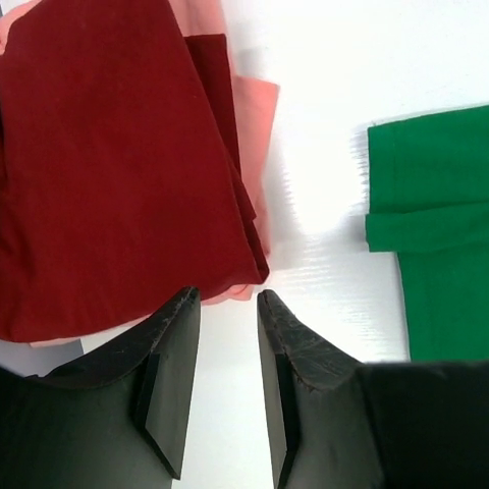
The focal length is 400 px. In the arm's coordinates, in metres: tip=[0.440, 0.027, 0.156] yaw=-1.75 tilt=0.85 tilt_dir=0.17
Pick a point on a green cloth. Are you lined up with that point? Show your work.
Green cloth: at (468, 182)
Going straight down, the gripper lands at: (305, 253)
Offset right in the picture ≈ 0.098 m
Offset up in the picture ≈ 0.045 m
Picture right, in the arm's axes = (cos(yaw), sin(yaw)) = (cos(-1.75), sin(-1.75)) = (-0.178, -0.984)
Picture up, in the arm's axes = (-sin(yaw), cos(yaw)) = (0.984, -0.178)
Move = offset right × picture right + offset up × picture up = 0.098 × (-0.178, -0.984) + 0.045 × (0.984, -0.178) = (0.027, -0.104) m
Target = tip + move = (0.440, 0.027) + (0.027, -0.104) = (0.467, -0.077) m
Length of the move = √(0.027² + (-0.104)²) = 0.107 m
Lined up (within 0.02 m)? 0.107 ≥ 0.02, so no
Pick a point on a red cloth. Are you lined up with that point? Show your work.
Red cloth: at (80, 172)
Going straight down, the gripper lands at: (305, 253)
Offset right in the picture ≈ -0.135 m
Offset up in the picture ≈ 0.056 m
Picture right, in the arm's axes = (cos(yaw), sin(yaw)) = (cos(-1.75), sin(-1.75)) = (-0.178, -0.984)
Picture up, in the arm's axes = (-sin(yaw), cos(yaw)) = (0.984, -0.178)
Move = offset right × picture right + offset up × picture up = -0.135 × (-0.178, -0.984) + 0.056 × (0.984, -0.178) = (0.079, 0.123) m
Target = tip + move = (0.440, 0.027) + (0.079, 0.123) = (0.519, 0.150) m
Length of the move = √(0.079² + 0.123²) = 0.146 m
Lined up (within 0.02 m)? 0.146 ≥ 0.02, so no
